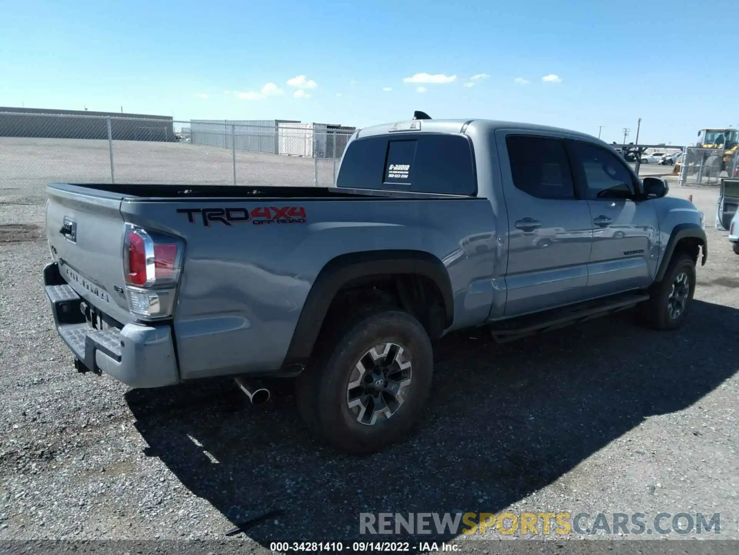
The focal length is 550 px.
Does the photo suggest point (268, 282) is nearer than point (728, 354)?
Yes

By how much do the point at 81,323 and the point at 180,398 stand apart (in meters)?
0.88

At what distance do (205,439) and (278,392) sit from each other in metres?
0.78

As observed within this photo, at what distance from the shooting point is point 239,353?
275 centimetres

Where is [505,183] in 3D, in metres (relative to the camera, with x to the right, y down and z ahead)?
(0.98, -0.67, 3.93)

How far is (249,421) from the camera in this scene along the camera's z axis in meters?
3.66

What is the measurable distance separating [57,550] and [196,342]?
1092 millimetres

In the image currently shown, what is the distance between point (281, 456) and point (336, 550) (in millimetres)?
835

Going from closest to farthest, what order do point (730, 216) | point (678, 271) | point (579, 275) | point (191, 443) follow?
point (191, 443)
point (579, 275)
point (678, 271)
point (730, 216)

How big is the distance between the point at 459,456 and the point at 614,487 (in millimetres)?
877

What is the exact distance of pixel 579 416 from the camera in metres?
3.92

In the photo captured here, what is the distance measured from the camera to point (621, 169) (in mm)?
5121

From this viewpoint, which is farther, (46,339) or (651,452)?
(46,339)

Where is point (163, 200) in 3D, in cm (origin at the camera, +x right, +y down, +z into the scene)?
(-94, -35, 250)

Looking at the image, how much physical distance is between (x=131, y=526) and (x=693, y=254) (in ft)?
20.2

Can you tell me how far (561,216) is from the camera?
4.30m

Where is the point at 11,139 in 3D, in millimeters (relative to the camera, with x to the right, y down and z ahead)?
(-22420, -8623, 34219)

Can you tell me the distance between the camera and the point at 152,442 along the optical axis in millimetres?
3350

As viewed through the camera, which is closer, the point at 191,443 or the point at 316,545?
the point at 316,545

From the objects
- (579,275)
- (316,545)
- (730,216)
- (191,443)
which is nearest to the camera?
(316,545)

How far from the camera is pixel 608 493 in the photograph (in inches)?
119

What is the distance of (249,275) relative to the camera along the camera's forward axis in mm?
2680

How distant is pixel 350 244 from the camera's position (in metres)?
3.01
